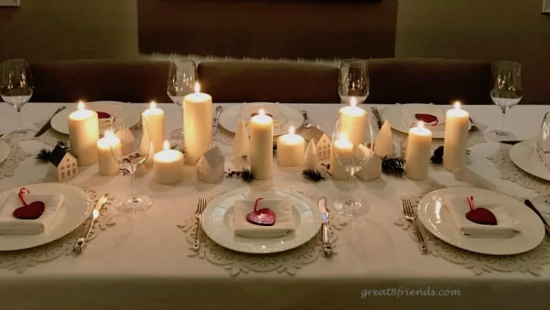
Which is nearest the camera out of the lace placemat at pixel (260, 260) and the white pillar candle at pixel (196, 125)?
the lace placemat
What's the depth to the wine glass at pixel (353, 158)?
2.23 metres
camera to pixel (284, 240) distance pls
2.07 metres
Find the depth of the silver knife at pixel (94, 218).
2.17 metres
Distance of the white dinner plate at pixel (481, 244) relative to the white pillar candle at pixel (196, 125)?
0.80 metres
Tell which is farther away: pixel (451, 233) or pixel (42, 144).
pixel (42, 144)
How far off is the folded white napkin at pixel (480, 229) from whoever took this picture?
2.09 metres
Measure how far the silver knife at pixel (94, 218) and pixel (42, 144) are from each other.
0.52 metres
